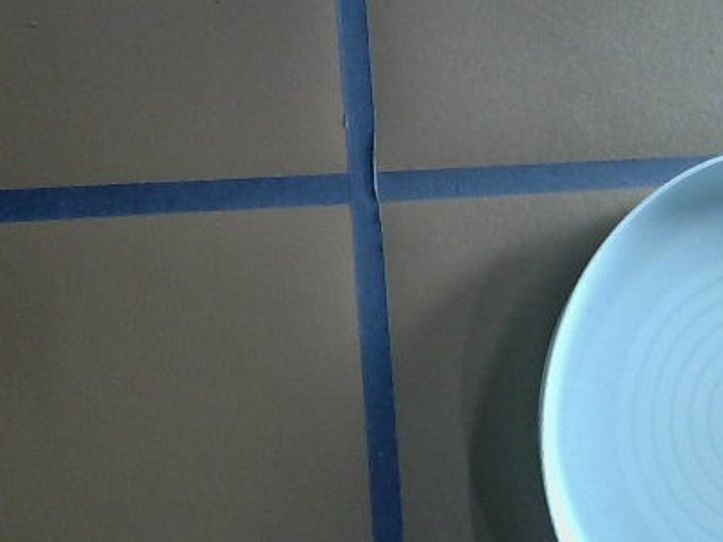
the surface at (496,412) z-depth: 287 millimetres.
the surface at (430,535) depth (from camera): 280 millimetres.
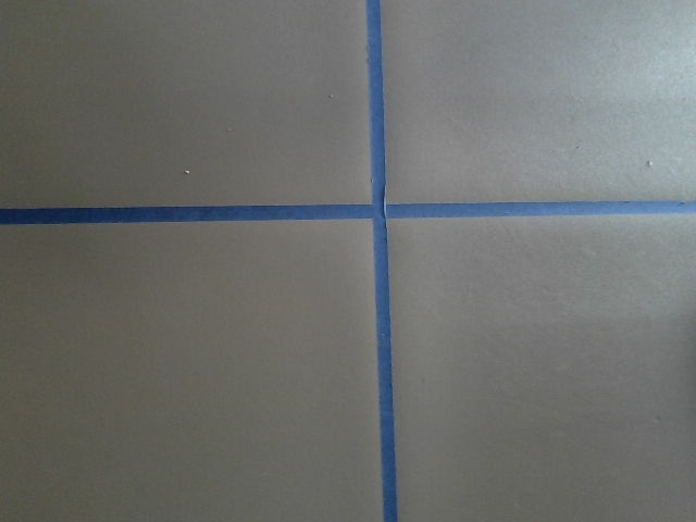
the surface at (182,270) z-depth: 349 millimetres.
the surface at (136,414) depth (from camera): 344 millimetres.
